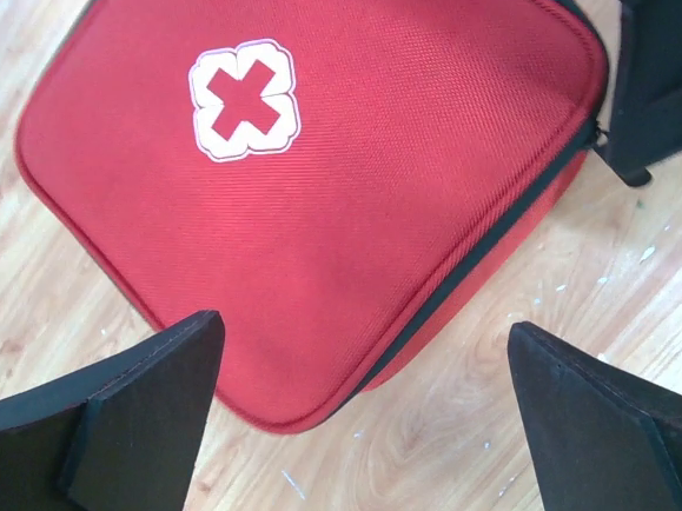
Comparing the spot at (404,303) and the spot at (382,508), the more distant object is the spot at (382,508).
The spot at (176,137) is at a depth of 261 mm.
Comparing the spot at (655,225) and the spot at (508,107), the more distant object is the spot at (655,225).
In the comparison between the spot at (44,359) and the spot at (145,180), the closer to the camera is the spot at (145,180).
